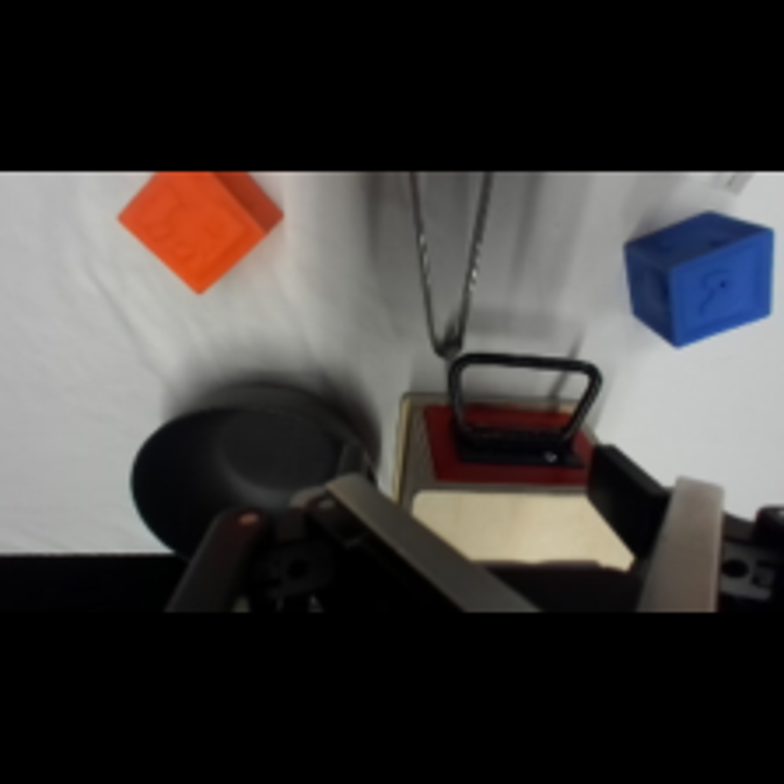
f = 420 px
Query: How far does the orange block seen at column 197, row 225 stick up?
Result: 5.3 cm.
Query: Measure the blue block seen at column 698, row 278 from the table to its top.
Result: 5.1 cm.
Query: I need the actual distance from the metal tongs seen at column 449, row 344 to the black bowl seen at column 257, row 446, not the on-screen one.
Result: 18.3 cm.
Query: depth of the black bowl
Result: 36.0 cm.
